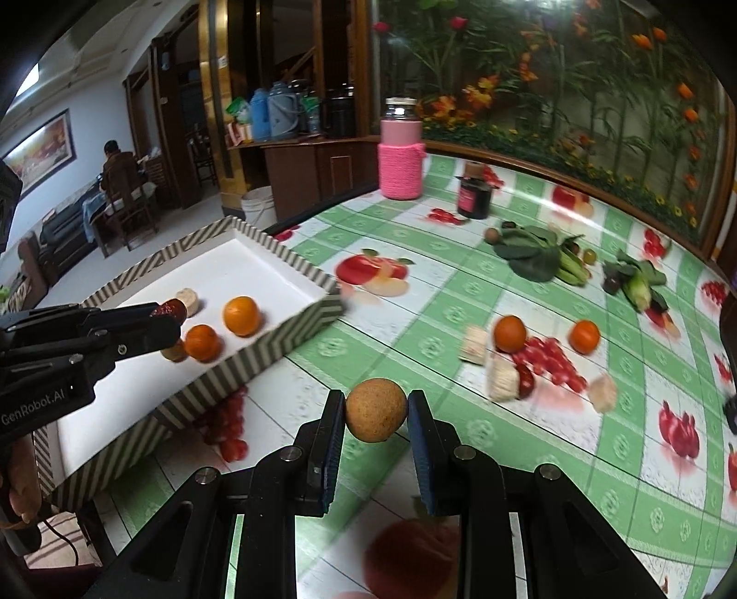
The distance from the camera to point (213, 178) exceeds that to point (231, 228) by 2.938 metres.
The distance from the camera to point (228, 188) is 1.882 metres.
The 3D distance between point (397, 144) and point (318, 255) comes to 0.245 metres.
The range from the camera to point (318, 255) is 0.337 metres.
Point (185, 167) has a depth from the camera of 2.615 metres.
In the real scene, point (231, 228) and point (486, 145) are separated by 1.157 metres, point to point.
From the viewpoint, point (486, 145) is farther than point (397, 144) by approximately 0.588 metres.
